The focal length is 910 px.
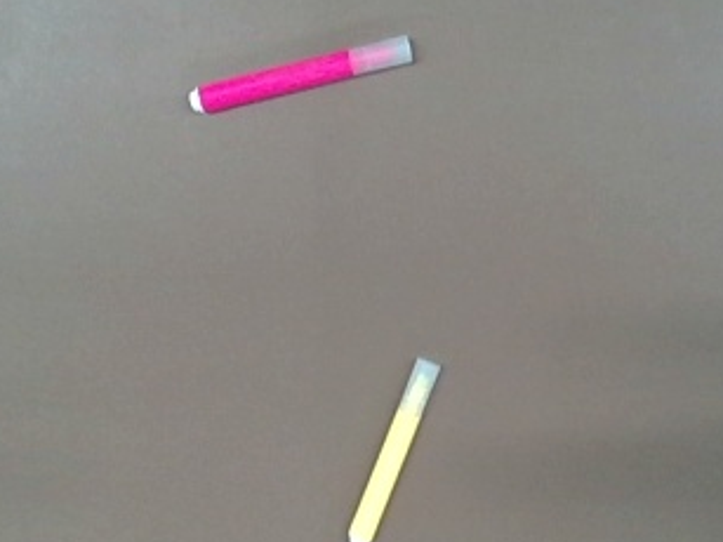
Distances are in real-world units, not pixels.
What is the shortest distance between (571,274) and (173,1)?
0.958 feet

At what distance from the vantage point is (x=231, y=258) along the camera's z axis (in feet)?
1.879

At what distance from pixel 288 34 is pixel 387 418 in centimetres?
24.5

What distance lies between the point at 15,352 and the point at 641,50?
432mm

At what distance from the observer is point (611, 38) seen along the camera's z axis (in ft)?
1.796

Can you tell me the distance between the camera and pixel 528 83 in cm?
55.3

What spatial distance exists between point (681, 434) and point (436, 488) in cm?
16.0

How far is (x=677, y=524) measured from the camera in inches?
23.25

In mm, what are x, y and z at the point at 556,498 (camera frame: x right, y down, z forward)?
(127, 149, 590)

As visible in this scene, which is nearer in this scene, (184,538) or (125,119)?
(125,119)

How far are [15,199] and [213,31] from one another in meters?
0.163

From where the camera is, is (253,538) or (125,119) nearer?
(125,119)

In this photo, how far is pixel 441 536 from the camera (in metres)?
0.596

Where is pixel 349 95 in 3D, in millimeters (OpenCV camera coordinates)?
(-7, -105, 557)

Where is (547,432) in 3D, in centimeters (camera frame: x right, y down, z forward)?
(11.9, 10.4, 58.4)

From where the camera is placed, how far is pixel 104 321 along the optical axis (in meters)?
0.581

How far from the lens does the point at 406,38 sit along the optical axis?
0.547 meters

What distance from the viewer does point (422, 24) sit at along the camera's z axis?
55.0cm

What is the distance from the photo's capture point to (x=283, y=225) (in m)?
0.569

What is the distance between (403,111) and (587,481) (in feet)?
0.864

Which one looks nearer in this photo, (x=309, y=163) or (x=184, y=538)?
(x=309, y=163)
